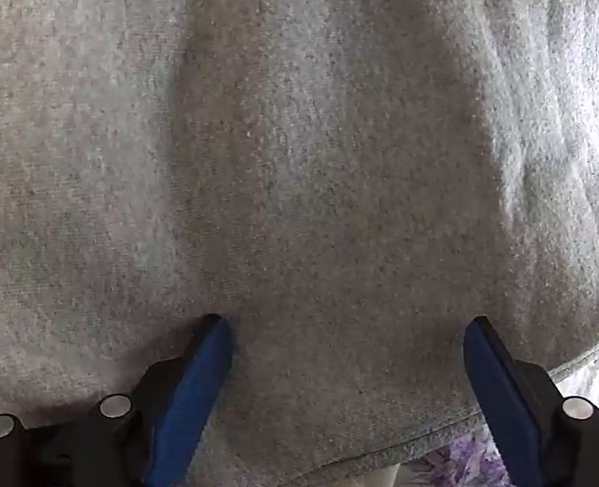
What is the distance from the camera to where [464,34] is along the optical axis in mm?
115

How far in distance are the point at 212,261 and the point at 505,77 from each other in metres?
0.11

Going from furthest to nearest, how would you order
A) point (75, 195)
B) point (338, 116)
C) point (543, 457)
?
1. point (338, 116)
2. point (75, 195)
3. point (543, 457)

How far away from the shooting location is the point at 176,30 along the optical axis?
0.338 ft

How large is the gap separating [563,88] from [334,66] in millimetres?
93

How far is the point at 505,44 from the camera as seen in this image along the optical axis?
121 mm

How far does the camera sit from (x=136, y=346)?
102 mm

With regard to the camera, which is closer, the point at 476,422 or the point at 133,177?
the point at 133,177

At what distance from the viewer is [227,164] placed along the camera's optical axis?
0.11 meters

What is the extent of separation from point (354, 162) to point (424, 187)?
2.2 centimetres

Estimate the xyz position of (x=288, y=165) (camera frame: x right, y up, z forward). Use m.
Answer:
(-0.003, 0.021, 0.111)

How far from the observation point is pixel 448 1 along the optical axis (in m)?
0.11

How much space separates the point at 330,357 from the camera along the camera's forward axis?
0.12 m

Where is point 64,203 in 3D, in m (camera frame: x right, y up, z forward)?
(-0.058, 0.009, 0.093)

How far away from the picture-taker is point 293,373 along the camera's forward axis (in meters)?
0.11

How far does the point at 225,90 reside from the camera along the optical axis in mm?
107

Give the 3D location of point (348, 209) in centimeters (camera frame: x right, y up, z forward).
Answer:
(1.4, 0.9, 11.7)

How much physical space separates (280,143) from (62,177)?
0.191 feet

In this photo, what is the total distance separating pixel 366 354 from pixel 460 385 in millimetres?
34

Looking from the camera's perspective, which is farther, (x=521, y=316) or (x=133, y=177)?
(x=521, y=316)

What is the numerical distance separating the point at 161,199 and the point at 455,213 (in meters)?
0.08

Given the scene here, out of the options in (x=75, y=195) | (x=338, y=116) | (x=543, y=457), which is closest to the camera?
(x=543, y=457)
